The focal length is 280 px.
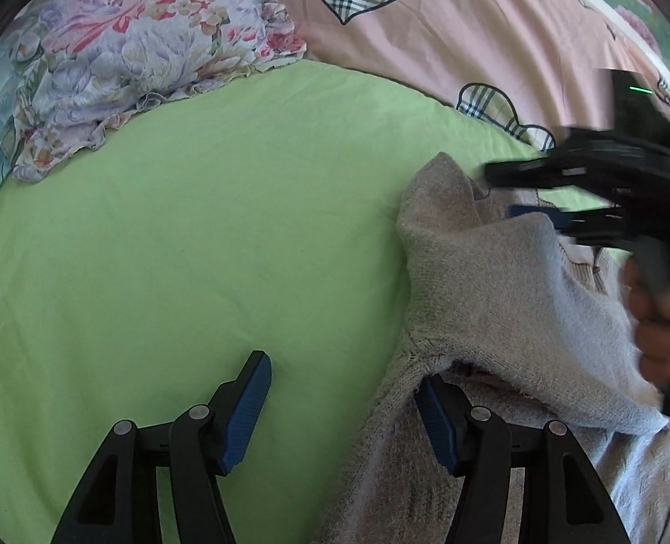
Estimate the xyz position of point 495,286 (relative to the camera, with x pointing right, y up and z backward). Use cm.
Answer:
(7.4, -0.6, -11.5)

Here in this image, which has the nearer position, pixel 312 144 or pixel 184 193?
pixel 184 193

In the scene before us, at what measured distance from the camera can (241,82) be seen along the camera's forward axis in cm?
29.5

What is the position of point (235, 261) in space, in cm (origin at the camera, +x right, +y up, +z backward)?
(-5.1, 0.6, -13.9)

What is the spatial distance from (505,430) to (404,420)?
0.049 metres

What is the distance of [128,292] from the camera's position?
11.2 centimetres

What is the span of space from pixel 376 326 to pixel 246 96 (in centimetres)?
29.3

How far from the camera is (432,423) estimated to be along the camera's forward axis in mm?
80

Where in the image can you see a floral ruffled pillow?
[131, 65]

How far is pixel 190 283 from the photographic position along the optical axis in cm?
12.5

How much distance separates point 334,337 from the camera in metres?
0.125

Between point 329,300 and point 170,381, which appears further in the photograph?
point 329,300

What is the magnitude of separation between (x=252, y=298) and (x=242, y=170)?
106 mm

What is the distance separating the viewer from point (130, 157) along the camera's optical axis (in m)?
0.175

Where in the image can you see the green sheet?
[209,234]

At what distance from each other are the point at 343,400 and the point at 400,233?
9.6 cm

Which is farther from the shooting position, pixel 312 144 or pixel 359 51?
pixel 359 51

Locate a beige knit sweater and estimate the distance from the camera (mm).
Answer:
[505,289], 114 mm

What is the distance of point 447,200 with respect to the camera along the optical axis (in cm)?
17.5

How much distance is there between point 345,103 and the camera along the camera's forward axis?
277mm
